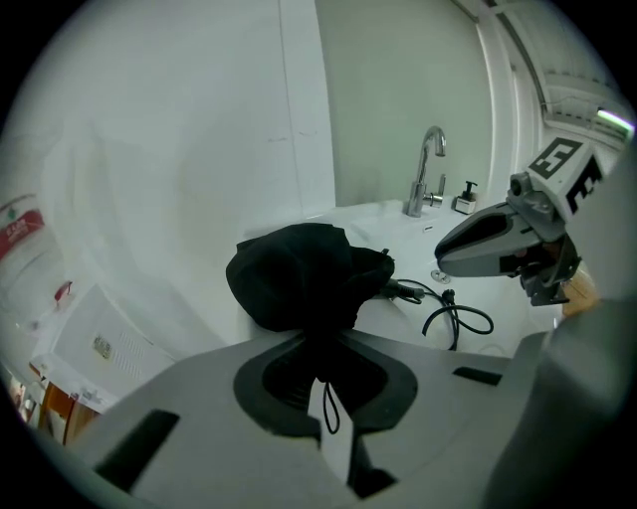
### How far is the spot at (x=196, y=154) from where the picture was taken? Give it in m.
Estimated at 0.255 m.

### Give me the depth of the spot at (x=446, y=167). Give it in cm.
The camera is 61.9 cm from the spot at (x=446, y=167).

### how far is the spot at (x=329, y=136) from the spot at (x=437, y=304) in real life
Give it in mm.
Somewhere around 505 mm.

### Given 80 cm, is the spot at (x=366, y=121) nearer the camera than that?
Yes

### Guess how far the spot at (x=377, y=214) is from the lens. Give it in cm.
Somewhere near 43.1 cm.

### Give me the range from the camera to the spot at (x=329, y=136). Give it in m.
About 0.317 m.

